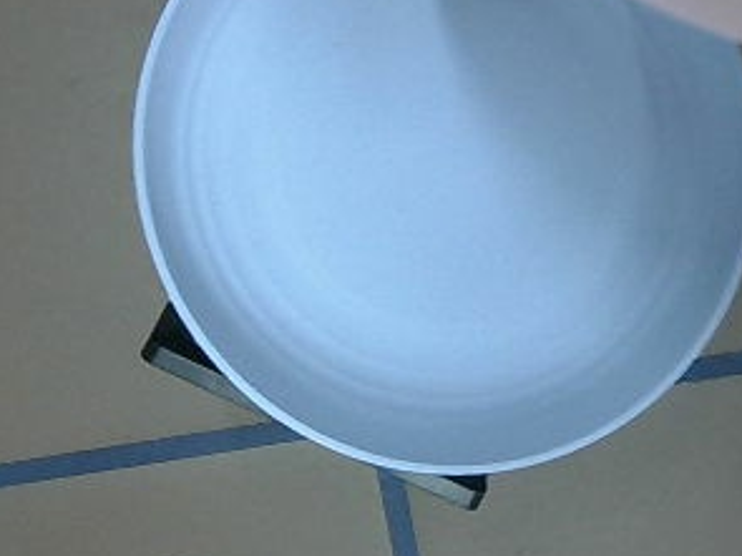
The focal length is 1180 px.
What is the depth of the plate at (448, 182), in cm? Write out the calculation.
True size ≈ 21.1 cm
Edges: (164, 11), (694, 355)
Size in the image = √((694 − 164)² + (355 − 11)²) = 632 px
Distance = focal length × true size / size in the image = 1180 × 21.1 / 632 = 39.4 cm
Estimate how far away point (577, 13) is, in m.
0.417
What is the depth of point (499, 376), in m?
0.428
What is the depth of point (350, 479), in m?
0.479
